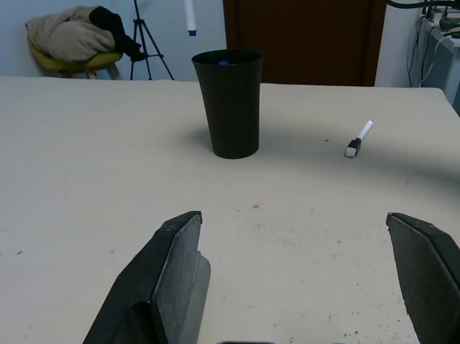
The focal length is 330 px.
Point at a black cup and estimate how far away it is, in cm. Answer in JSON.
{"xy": [228, 74], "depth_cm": 33.0}
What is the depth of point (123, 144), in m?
0.448
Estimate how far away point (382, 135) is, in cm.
43.4
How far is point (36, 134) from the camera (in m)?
0.491
